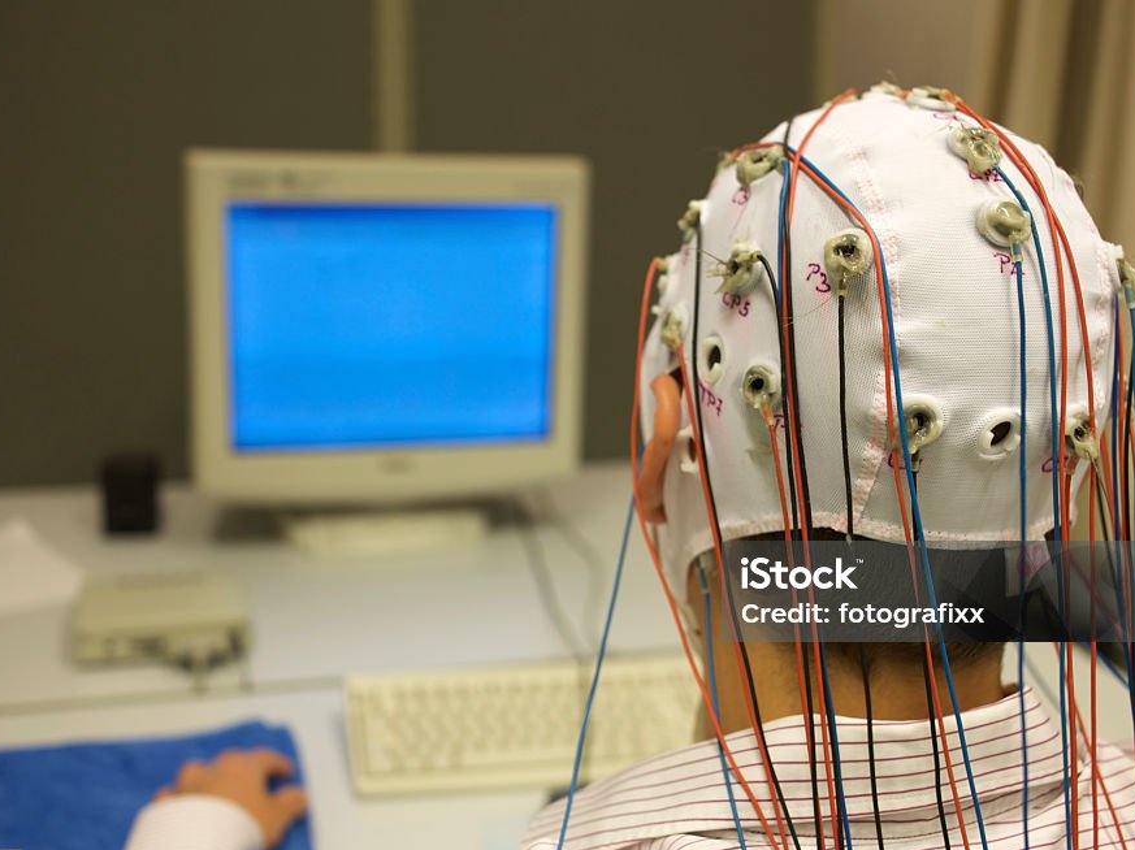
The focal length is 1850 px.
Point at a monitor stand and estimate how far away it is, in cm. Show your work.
Pixel: (382, 532)
Opposite edges: (284, 534), (486, 527)
Apparent size = √((486 − 284)² + (534 − 527)²) = 202 px
True size ≈ 19.6 cm
Depth = focal length × true size / apparent size = 1850 × 19.6 / 202 = 179.5 cm
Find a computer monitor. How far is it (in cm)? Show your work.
Pixel: (385, 325)
Opposite edges: (194, 337), (581, 309)
Apparent size = √((581 − 194)² + (337 − 309)²) = 388 px
True size ≈ 36.3 cm
Depth = focal length × true size / apparent size = 1850 × 36.3 / 388 = 173.1 cm
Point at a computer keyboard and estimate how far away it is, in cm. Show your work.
Pixel: (514, 724)
Opposite edges: (349, 740), (697, 703)
Apparent size = √((697 − 349)² + (740 − 703)²) = 350 px
True size ≈ 25.7 cm
Depth = focal length × true size / apparent size = 1850 × 25.7 / 350 = 135.8 cm
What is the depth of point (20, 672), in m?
1.45
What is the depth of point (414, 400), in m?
1.77
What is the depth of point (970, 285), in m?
0.93
